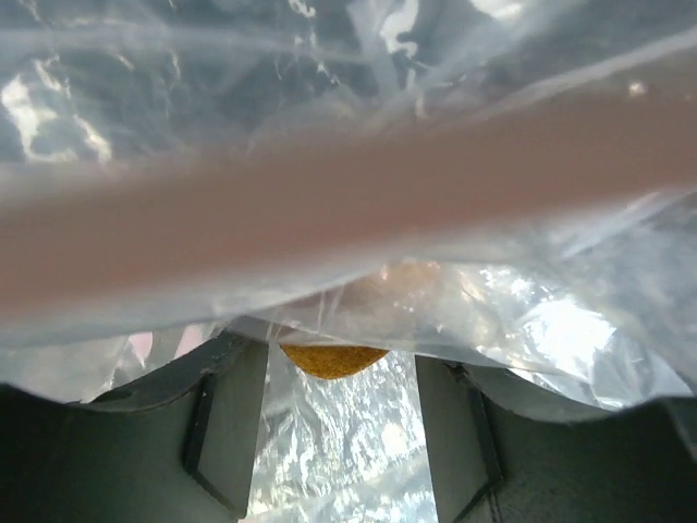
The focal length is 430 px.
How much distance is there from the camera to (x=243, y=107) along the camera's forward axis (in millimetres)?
155

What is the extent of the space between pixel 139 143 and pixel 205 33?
4.5 cm

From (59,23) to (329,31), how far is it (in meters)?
0.089

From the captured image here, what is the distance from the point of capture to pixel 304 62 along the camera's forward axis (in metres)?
0.156

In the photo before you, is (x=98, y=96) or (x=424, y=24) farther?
(x=424, y=24)

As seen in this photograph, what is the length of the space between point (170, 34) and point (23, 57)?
0.046 meters

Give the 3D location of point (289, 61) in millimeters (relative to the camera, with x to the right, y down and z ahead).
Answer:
(-22, -75, 155)

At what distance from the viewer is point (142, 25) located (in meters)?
0.141

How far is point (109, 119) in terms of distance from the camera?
0.476 ft

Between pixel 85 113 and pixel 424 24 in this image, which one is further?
pixel 424 24

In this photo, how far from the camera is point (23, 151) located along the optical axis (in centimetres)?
14.1

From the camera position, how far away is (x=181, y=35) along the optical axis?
145mm

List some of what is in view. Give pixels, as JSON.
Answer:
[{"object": "pinkish zip strip", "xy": [326, 195]}]

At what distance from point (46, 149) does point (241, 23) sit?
3.14 inches

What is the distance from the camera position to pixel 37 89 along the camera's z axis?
138mm

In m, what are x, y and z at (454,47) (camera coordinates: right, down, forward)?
(0.042, -0.088, 0.169)

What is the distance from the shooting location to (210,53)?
0.487ft
